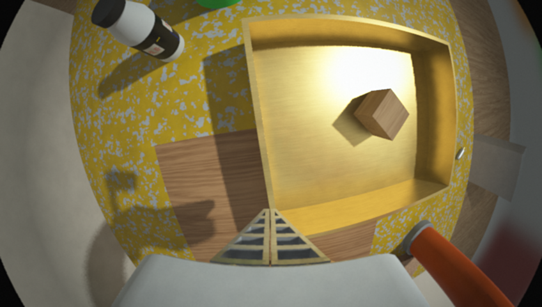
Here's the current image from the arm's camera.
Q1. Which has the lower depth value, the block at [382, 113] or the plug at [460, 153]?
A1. Of the block at [382, 113] and the plug at [460, 153], the one in front from the camera's view is the block.

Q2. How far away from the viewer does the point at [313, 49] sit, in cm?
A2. The distance from the camera to the point at [313, 49] comes out to 19.7 cm.

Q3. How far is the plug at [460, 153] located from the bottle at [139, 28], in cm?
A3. The segment joining the plug at [460, 153] and the bottle at [139, 28] has a length of 56.8 cm.

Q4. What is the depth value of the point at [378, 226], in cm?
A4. From the lens, the point at [378, 226] is about 27.2 cm away.

